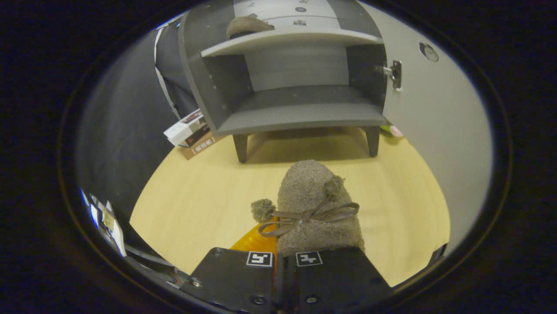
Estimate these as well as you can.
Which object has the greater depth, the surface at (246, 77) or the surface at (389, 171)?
the surface at (246, 77)
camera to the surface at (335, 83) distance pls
approximately 40.6 cm
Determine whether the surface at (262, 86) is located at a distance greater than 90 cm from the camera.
no
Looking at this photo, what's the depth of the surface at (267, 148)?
approximately 39.5 cm
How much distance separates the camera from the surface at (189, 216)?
approximately 26.0 cm
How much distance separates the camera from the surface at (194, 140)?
approximately 43.9 cm
